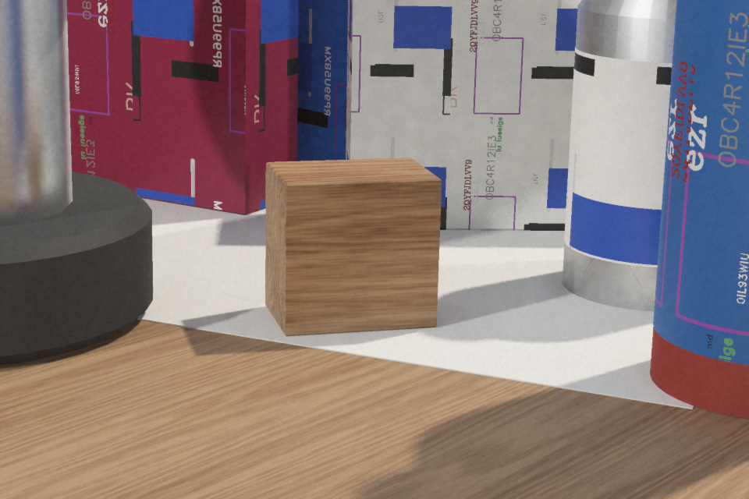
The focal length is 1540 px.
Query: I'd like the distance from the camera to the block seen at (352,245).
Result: 18.5 inches
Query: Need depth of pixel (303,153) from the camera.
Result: 26.5 inches
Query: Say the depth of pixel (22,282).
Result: 17.1 inches
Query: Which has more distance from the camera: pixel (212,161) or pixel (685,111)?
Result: pixel (212,161)
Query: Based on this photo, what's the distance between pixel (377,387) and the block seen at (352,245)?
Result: 2.2 inches
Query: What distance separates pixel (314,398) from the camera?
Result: 16.6 inches
